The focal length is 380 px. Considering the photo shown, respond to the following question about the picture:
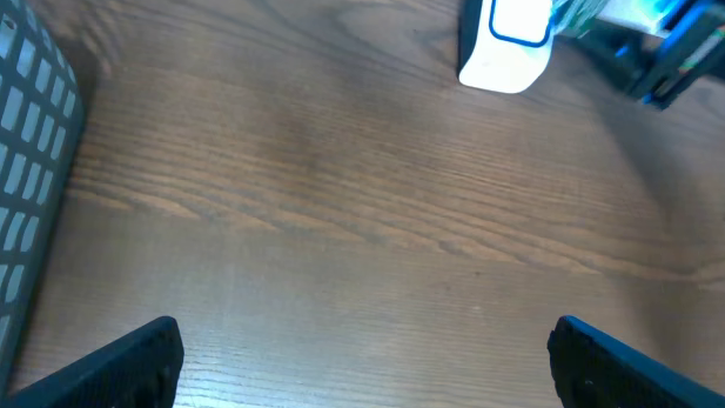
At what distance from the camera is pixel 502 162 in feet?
1.47

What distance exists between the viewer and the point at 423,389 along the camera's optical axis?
1.239 ft

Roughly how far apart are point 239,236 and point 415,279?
0.598ft

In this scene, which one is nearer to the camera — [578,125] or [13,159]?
[13,159]

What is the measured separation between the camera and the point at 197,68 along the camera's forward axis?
389 mm

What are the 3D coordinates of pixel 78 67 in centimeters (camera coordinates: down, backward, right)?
(-13.1, -36.3, -27.3)

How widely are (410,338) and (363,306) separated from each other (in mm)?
58

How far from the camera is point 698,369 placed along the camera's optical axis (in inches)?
17.83

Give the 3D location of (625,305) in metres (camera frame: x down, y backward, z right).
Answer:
(0.120, -0.448, 0.312)

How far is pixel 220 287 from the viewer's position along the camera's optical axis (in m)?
0.35

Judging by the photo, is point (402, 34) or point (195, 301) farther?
point (402, 34)

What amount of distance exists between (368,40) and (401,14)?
2.28 inches

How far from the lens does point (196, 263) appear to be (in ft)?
1.16

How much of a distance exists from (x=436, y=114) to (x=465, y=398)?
30.6cm

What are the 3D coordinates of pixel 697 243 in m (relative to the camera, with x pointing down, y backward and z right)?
(0.052, -0.490, 0.435)

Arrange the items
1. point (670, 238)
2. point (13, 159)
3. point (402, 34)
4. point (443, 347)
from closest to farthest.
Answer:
point (13, 159), point (443, 347), point (402, 34), point (670, 238)

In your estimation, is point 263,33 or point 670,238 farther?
point 670,238

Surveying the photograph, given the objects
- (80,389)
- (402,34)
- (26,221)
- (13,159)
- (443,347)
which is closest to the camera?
(80,389)

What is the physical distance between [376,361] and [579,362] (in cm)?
32.1

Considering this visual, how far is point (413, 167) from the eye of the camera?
421mm

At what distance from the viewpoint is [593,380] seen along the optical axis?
7.3cm

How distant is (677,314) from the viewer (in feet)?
1.51

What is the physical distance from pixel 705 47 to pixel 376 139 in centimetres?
27.0
